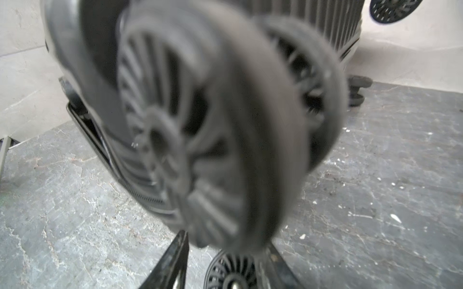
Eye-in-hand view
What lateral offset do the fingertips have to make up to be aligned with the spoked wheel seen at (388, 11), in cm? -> right by 28.4 centimetres
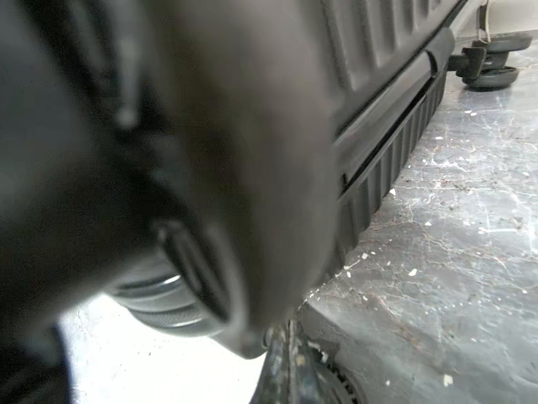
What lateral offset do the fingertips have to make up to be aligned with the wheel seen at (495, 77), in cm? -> right by 22.9 centimetres
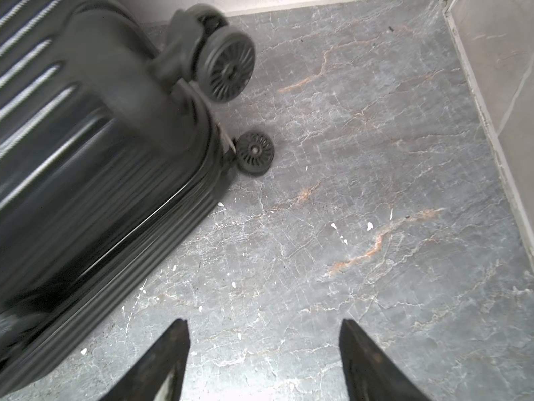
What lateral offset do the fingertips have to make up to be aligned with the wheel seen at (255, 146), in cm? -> left by 2.3 centimetres
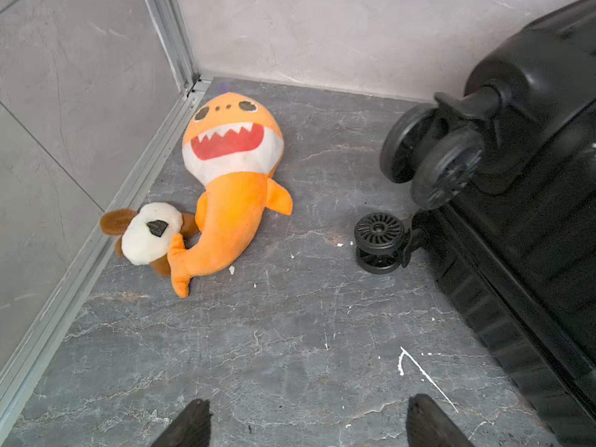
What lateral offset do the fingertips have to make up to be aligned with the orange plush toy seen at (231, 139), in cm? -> left by 8.3 centimetres
